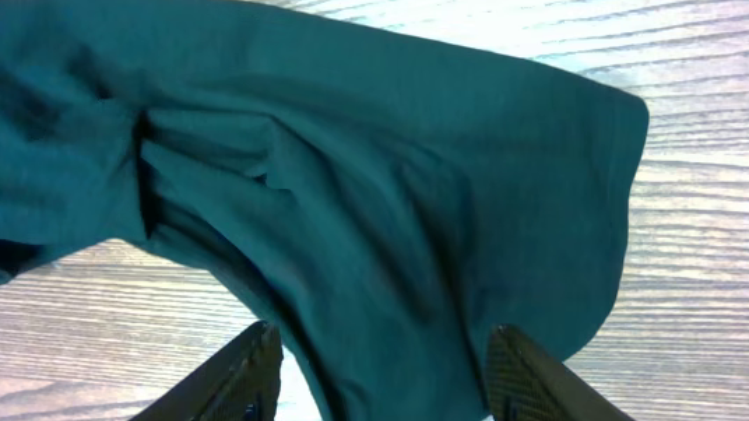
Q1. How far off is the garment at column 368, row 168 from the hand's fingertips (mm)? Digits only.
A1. 179

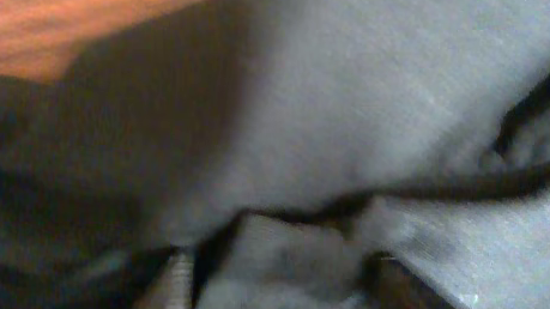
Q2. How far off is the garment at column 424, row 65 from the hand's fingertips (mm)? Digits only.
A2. 60

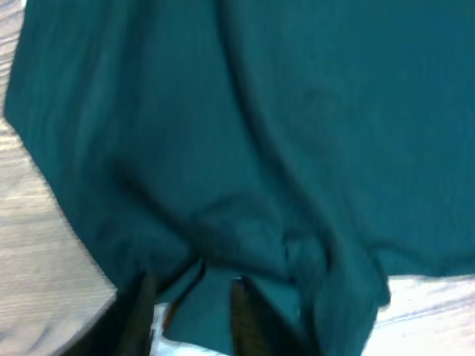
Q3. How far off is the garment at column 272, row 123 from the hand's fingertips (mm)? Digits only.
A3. 170

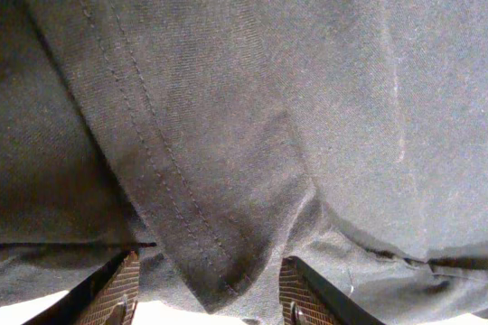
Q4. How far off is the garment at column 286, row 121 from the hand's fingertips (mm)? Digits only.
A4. 65

